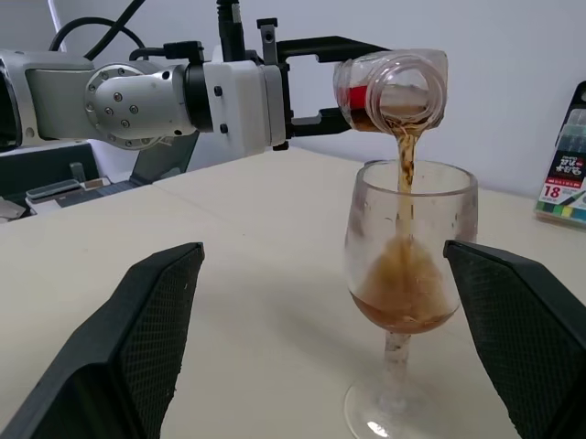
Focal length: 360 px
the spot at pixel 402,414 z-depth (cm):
25
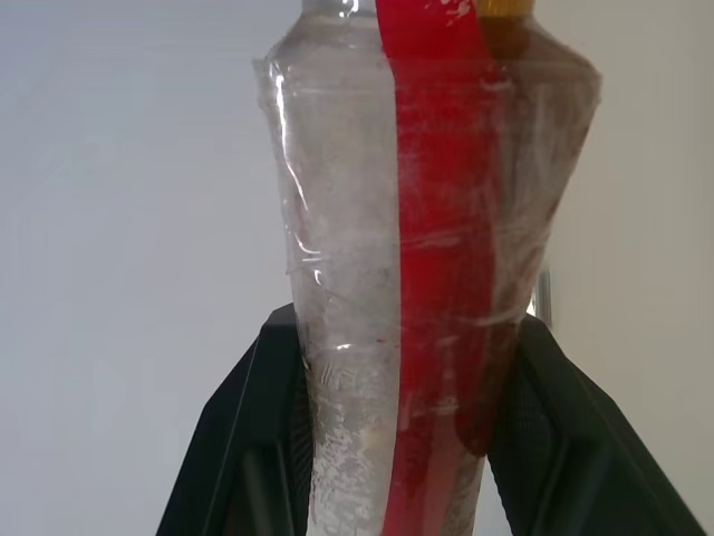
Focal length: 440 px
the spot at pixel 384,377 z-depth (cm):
7
